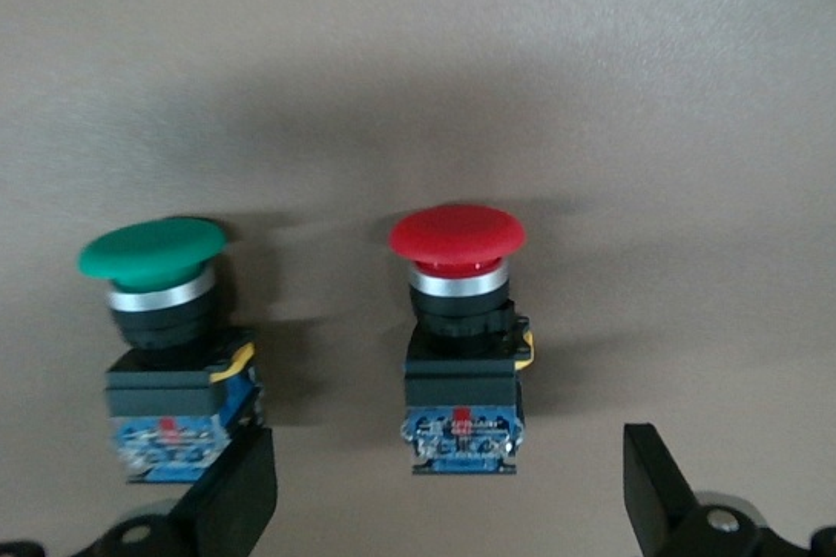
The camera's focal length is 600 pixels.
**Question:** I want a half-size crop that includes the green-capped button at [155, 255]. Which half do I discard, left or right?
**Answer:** right

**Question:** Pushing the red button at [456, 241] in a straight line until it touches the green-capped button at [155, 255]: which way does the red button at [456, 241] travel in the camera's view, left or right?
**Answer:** left

